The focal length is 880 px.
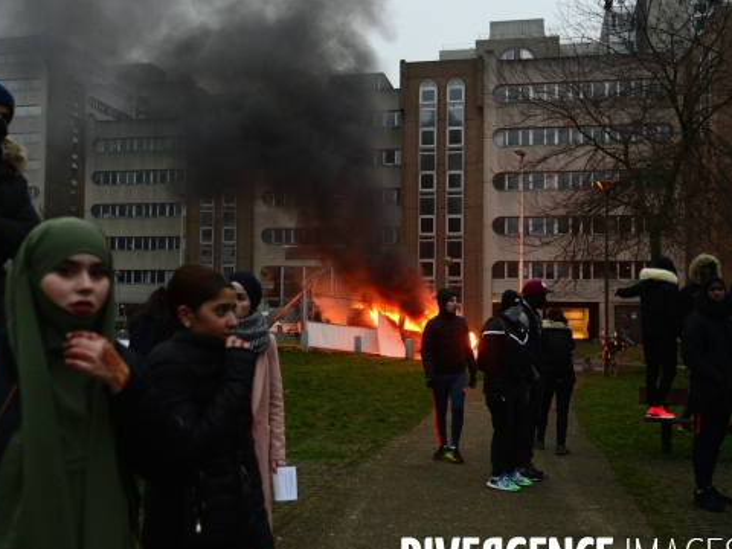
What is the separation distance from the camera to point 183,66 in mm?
25699

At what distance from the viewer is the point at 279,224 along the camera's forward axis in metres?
63.9

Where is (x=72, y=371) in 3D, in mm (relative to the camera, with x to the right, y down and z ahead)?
(-732, 241, 2181)

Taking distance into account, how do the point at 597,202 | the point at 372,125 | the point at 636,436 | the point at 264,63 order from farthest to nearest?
the point at 372,125 > the point at 264,63 > the point at 597,202 > the point at 636,436

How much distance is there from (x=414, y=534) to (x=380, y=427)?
6.51 metres

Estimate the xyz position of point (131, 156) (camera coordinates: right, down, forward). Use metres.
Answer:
(-15.77, -7.96, 59.13)

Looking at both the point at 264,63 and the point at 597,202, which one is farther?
the point at 264,63

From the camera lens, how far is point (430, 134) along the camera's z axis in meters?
61.8

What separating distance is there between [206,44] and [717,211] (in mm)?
14874

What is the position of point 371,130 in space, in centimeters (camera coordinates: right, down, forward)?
(23, -638, 3918)

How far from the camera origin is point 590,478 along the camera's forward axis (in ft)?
29.1

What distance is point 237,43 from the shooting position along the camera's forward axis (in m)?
27.6

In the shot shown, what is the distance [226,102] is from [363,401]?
653 inches

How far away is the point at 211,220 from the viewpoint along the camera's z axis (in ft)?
220

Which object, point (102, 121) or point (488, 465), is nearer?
point (488, 465)

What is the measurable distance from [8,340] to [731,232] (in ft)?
72.8

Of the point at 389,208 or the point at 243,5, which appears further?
the point at 389,208

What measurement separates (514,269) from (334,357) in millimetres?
32862

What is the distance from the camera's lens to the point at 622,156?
24.5 metres

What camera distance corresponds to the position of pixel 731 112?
2442cm

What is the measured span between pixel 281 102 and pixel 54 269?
30.5 m

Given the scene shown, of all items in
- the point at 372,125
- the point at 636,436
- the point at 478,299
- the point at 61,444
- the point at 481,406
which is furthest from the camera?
the point at 478,299

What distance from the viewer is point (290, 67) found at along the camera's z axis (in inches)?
1206
